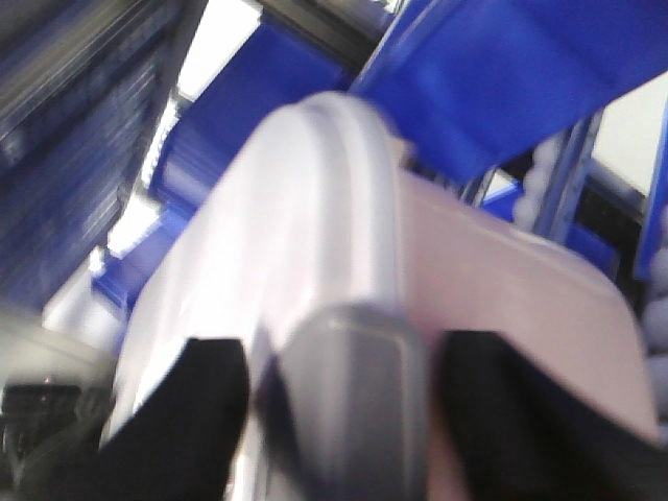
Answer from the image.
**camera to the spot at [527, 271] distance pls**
15.0 centimeters

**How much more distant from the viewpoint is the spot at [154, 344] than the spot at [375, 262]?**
13.5 centimeters

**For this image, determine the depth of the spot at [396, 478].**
8.9 centimeters

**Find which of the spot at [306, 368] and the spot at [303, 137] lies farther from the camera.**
The spot at [303, 137]

